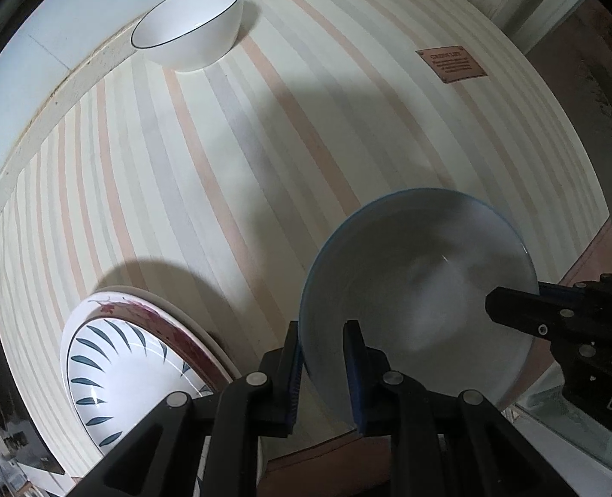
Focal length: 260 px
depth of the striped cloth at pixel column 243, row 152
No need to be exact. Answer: About 0.20 m.
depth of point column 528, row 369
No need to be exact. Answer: About 0.17 m.
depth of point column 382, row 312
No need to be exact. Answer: About 0.16 m.
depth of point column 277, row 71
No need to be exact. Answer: About 0.20 m.
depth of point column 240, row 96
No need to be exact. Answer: About 0.20 m.
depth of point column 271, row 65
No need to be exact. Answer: About 0.20 m.
